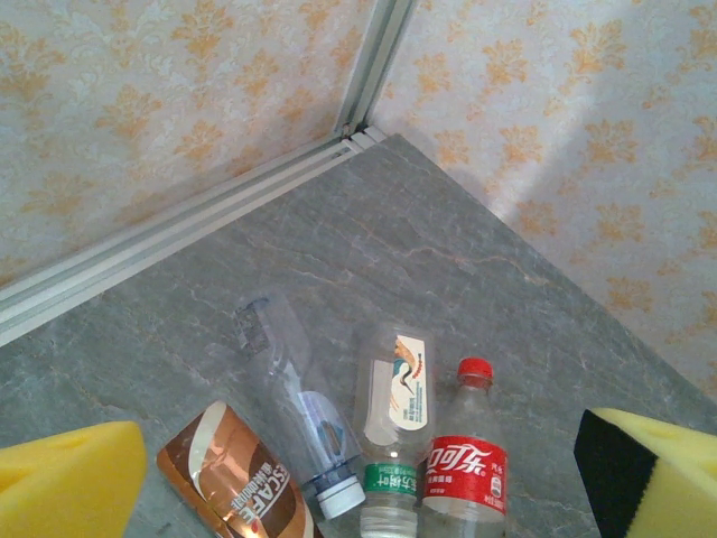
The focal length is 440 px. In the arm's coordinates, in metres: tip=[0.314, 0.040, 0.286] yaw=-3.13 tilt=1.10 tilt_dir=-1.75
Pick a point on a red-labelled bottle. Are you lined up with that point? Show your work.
Red-labelled bottle: pixel (466, 471)
Going straight down, the gripper lands at: (235, 528)
Gap right in the picture ≈ 0.160 m
Gap up in the picture ≈ 0.041 m
Picture right, in the arm's axes = (cos(yaw), sin(yaw)) = (cos(-3.13), sin(-3.13)) = (-1.000, -0.012)
Picture up, in the arm's axes = (-sin(yaw), cos(yaw)) = (0.012, -1.000)
Move = gap right · picture right + gap up · picture up = 0.160 · (-1.000, -0.012) + 0.041 · (0.012, -1.000) = (-0.160, -0.043) m
Target = tip + move = (0.314, 0.040) + (-0.160, -0.043) = (0.154, -0.003) m
Length of the move = √((-0.160)² + (-0.043)²) = 0.166 m
Lined up (within 0.02 m)? 0.166 ≥ 0.02, so no
